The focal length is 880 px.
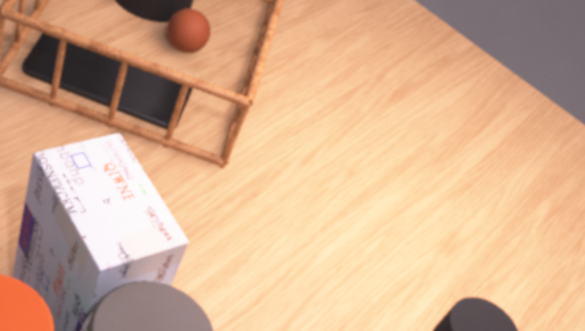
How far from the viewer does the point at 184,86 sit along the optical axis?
0.73 meters

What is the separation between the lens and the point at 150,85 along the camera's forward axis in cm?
81.6

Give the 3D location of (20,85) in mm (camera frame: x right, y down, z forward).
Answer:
(-238, -71, 759)

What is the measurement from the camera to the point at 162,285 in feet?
1.66

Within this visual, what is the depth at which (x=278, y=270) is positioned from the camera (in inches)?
28.74

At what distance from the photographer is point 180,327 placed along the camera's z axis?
492mm

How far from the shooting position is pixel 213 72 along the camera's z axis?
87.2 centimetres

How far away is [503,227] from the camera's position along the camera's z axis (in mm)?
861

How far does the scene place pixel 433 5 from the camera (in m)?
2.82

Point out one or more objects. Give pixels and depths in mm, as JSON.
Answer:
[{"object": "phone", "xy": [99, 81], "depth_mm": 798}, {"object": "box", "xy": [90, 235], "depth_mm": 497}]
